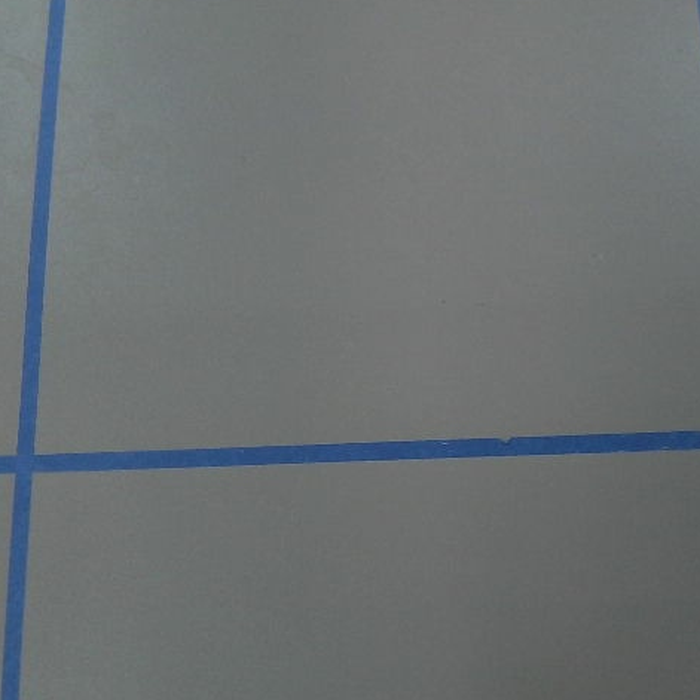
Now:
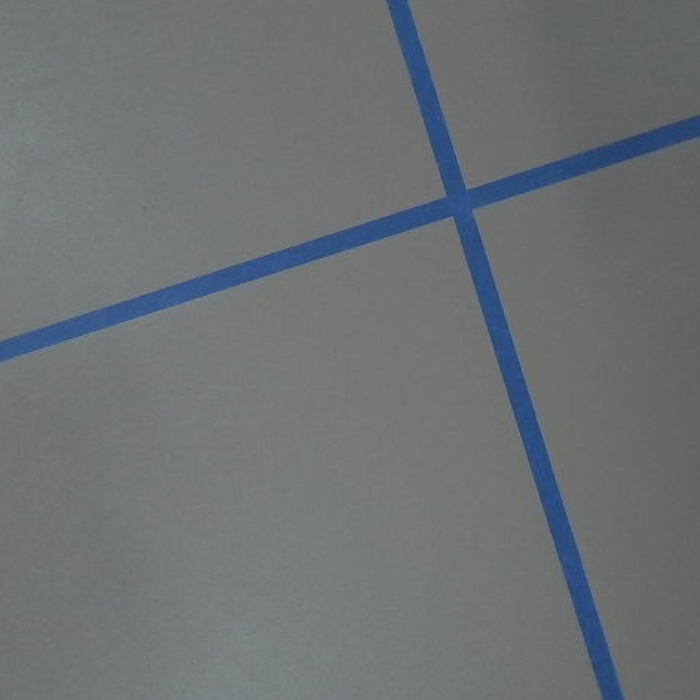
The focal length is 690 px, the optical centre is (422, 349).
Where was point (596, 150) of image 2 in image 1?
[152, 451]
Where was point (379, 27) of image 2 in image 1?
[20, 299]
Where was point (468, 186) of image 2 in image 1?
[36, 452]
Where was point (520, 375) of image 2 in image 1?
[29, 629]
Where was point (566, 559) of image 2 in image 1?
out of view
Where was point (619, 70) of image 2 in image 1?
[191, 390]
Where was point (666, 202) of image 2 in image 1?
[194, 513]
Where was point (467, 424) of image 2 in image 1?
out of view
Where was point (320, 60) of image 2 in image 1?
out of view
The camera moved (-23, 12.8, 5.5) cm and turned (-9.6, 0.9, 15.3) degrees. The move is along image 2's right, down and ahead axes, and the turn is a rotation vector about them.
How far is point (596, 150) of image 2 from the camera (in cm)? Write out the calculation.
In image 1: (152, 451)
Lens distortion: small
Corrected for the turn = (152, 451) rotated by (9.6, -0.9, -15.3) degrees = (166, 404)
Disparity in x = 166 − 596 = -430 px
Pixels from centre = 166 − 422 = -256 px
Depth = (focal length × move right − pixels from centre × move ahead) / disparity = (690 × (-23) − (-256) × 5.5) / (-430) = (-15870 − (-1408)) / (-430) = -14462 / (-430) = 33.6 cm
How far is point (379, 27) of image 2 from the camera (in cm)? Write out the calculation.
In image 1: (20, 299)
Lens distortion: small
Corrected for the turn = (20, 299) rotated by (9.6, -0.9, -15.3) degrees = (-14, 294)
Disparity in x = -14 − 379 = -393 px
Pixels from centre = -14 − 422 = -436 px
Depth = (focal length × move right − pixels from centre × move ahead) / disparity = (690 × (-23) − (-436) × 5.5) / (-393) = (-15870 − (-2398)) / (-393) = -13472 / (-393) = 34.3 cm
